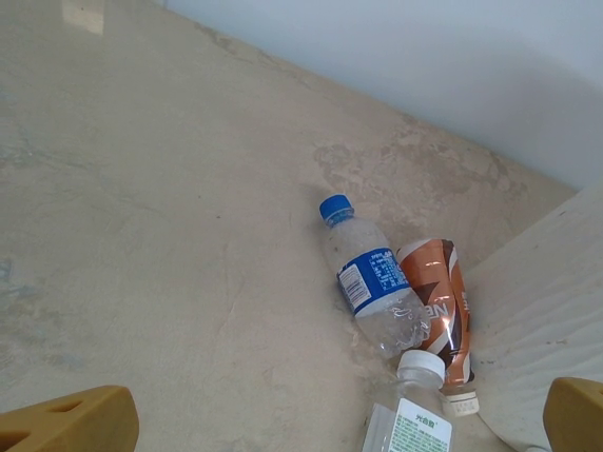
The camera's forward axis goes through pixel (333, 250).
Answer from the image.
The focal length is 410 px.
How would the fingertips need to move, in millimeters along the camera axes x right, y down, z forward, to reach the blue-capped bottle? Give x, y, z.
[47, 18, 246]

